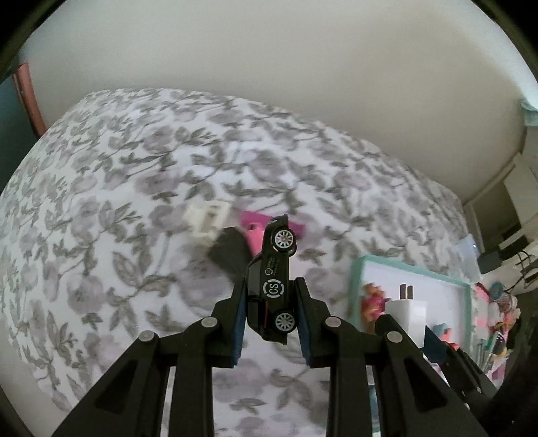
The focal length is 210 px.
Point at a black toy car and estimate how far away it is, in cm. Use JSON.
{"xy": [269, 299], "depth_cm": 10.3}
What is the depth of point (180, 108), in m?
0.367
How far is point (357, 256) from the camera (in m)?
0.271
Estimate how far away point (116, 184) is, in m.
0.258
